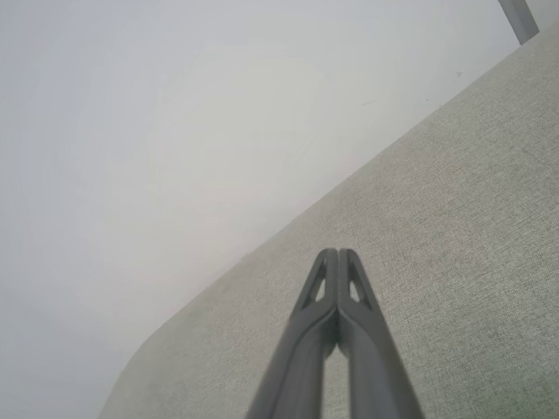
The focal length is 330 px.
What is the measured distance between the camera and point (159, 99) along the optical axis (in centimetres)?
61.8

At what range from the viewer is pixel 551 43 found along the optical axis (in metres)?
0.28

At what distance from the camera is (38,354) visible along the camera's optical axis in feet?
2.94

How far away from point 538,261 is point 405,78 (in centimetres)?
47.2

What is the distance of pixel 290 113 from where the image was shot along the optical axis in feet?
1.98

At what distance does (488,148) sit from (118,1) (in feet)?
1.88

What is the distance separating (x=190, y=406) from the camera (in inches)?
12.83

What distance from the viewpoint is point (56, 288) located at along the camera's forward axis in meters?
0.86

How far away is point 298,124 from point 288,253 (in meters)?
0.30

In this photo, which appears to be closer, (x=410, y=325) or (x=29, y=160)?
(x=410, y=325)

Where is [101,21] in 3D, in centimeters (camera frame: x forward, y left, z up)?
(56.7, 27.0, 28.9)

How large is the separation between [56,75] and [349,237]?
0.58m

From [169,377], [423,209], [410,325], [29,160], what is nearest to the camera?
[410,325]

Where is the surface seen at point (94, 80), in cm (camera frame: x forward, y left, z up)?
(61.3, 30.3, 21.4)

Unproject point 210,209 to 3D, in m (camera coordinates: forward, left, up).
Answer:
(0.718, 0.137, 0.000)

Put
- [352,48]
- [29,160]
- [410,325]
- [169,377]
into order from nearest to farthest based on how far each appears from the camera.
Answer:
[410,325]
[169,377]
[352,48]
[29,160]

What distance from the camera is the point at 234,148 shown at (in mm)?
648

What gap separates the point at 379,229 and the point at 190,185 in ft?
1.62

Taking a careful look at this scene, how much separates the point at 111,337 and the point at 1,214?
0.38 meters

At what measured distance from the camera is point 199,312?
47.9 centimetres

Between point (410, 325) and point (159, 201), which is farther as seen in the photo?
point (159, 201)

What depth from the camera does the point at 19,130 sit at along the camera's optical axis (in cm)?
67.1

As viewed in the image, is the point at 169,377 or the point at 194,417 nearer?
the point at 194,417
